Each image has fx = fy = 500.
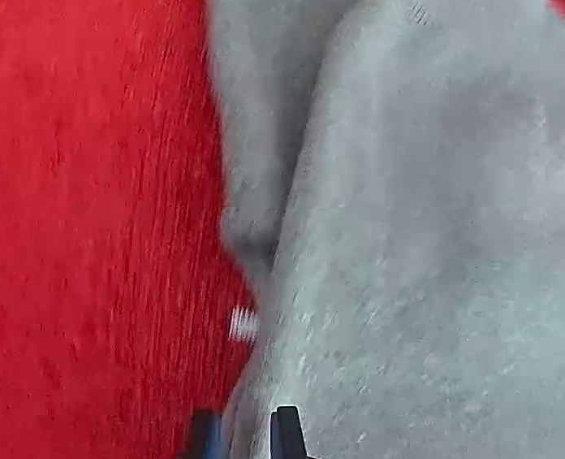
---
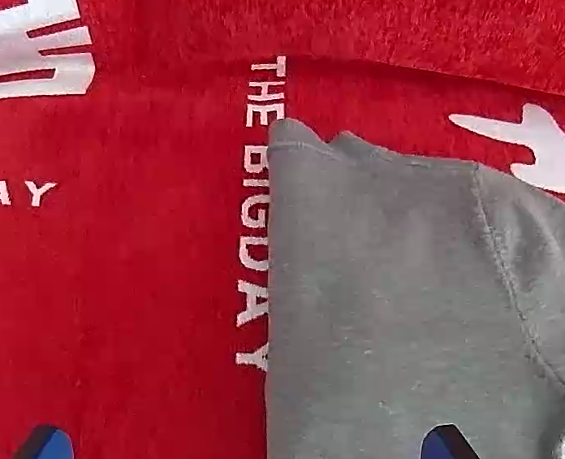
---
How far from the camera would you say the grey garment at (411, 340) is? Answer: about 311mm
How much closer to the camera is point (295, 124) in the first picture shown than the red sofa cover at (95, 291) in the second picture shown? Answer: 234mm
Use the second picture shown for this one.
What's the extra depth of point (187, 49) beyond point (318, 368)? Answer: about 167mm
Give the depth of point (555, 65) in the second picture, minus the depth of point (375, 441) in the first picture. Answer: 258mm
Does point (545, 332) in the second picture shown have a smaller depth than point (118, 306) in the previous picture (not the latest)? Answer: no
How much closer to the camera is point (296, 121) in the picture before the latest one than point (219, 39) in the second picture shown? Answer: 285mm
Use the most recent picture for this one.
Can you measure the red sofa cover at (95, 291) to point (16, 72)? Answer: about 300mm
